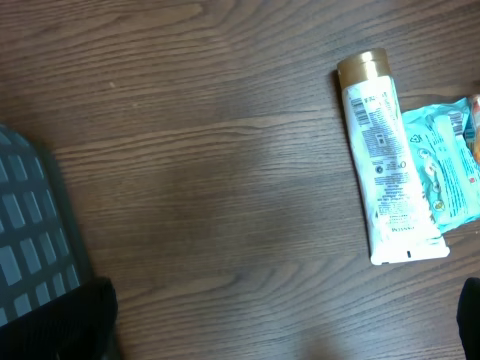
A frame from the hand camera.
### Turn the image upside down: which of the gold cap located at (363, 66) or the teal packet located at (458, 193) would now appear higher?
the teal packet

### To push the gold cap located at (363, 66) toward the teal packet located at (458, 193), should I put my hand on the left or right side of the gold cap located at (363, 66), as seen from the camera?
left

